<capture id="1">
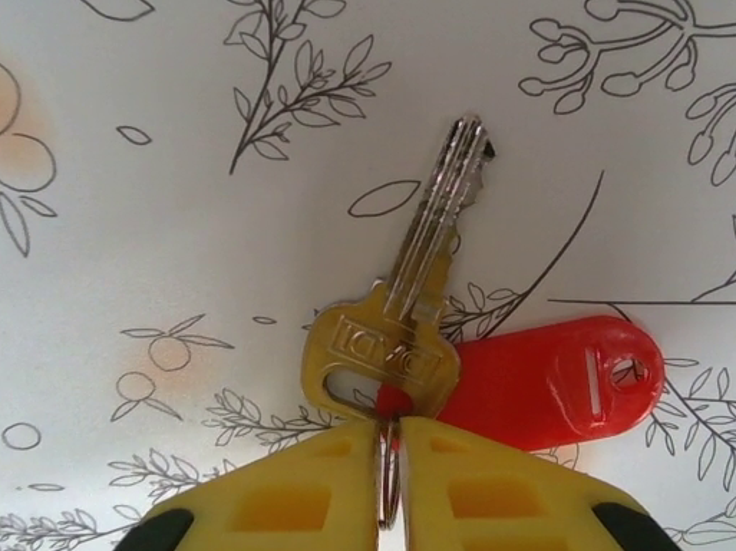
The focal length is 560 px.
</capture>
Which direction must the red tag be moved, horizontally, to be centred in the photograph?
Left.
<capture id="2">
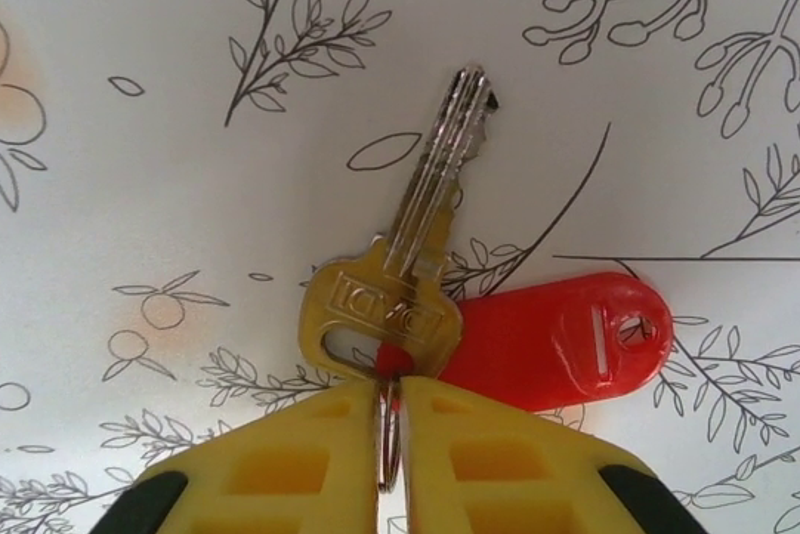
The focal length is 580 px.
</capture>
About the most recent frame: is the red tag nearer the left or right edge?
Right.
